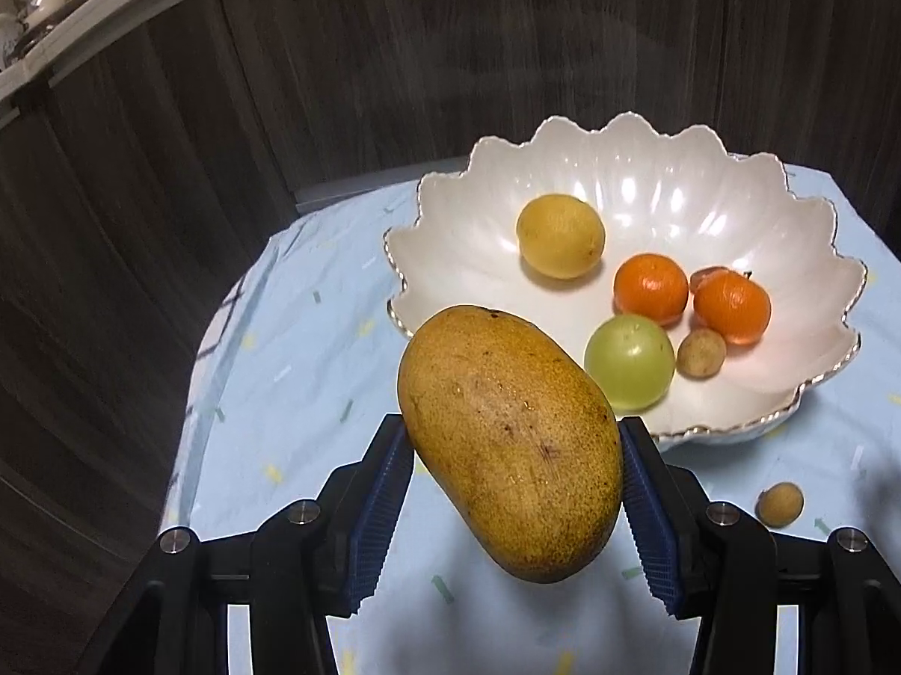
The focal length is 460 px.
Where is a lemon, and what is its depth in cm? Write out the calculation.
Pixel: (561, 236)
Endpoints: (516, 237), (605, 237)
Size in the image = 605 - 516 = 89 px
Actual size ≈ 5.5 cm
Distance from the camera = focal length · actual size / size in the image = 460 · 5.5 / 89 = 28.4 cm
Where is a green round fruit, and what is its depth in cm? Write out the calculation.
Pixel: (628, 362)
Endpoints: (605, 322), (660, 400)
Size in the image = √((660 - 605)² + (400 - 322)²) = 95 px
Actual size ≈ 4.8 cm
Distance from the camera = focal length · actual size / size in the image = 460 · 4.8 / 95 = 23.2 cm
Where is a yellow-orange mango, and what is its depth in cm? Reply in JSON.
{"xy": [514, 444], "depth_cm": 9.8}
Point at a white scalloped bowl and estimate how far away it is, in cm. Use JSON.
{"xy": [802, 250], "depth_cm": 25.6}
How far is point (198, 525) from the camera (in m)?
0.20
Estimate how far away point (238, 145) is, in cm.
49.6
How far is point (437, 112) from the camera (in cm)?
50.7
